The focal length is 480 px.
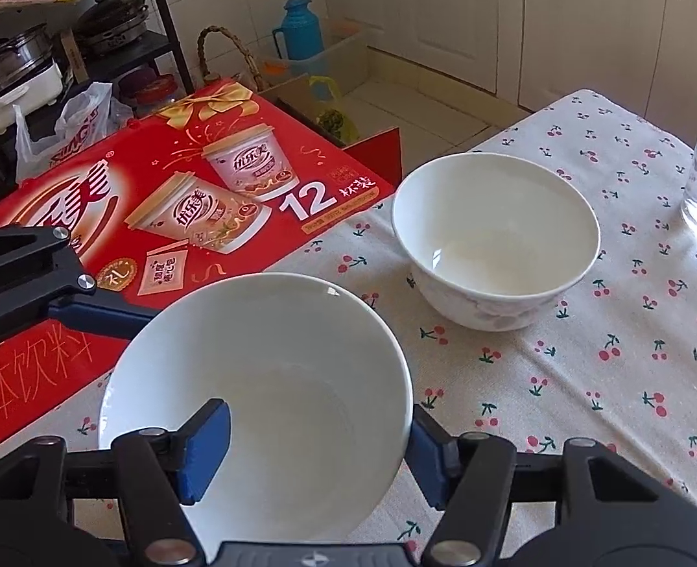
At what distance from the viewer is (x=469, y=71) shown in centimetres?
131.9

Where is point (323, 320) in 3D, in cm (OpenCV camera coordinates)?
(-0.9, 1.3, 16.7)

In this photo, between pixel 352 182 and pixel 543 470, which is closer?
pixel 543 470

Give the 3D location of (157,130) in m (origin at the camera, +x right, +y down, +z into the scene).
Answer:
(-0.211, -0.174, 0.494)

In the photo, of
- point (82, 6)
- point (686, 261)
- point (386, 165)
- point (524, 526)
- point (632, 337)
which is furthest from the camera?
point (82, 6)

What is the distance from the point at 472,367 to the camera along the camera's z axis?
23.9 centimetres

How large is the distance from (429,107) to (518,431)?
142.2 centimetres

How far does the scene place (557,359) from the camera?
24.0cm

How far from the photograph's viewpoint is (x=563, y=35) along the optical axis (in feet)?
3.250

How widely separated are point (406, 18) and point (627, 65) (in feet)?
2.460

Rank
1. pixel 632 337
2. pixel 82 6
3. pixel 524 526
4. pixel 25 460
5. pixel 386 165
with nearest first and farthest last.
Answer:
1. pixel 25 460
2. pixel 524 526
3. pixel 632 337
4. pixel 386 165
5. pixel 82 6

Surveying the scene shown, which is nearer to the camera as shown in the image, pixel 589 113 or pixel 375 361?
pixel 375 361

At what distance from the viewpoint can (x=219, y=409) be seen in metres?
0.128

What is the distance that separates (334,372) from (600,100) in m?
0.415

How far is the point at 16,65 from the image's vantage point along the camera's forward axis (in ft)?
2.679

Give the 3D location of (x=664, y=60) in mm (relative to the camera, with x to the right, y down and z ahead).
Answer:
(699, -489, 807)

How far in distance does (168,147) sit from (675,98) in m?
1.026

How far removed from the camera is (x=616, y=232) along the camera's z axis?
29.6 cm

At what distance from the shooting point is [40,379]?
0.292 metres

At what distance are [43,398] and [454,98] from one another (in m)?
1.437

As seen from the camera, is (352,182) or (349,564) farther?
(352,182)

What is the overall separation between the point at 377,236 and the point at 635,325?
6.74 inches

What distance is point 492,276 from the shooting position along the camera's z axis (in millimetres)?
278
